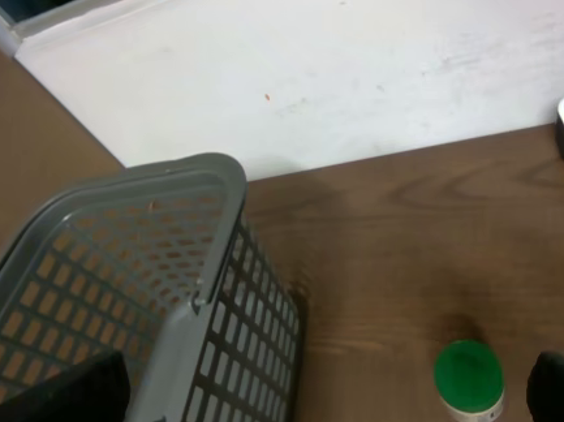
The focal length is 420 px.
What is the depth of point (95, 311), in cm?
54.0
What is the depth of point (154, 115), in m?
0.723
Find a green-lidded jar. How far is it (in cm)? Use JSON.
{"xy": [468, 367], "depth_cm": 41.5}
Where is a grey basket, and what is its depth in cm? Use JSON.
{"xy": [132, 271], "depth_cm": 57.8}
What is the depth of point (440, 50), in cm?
58.1
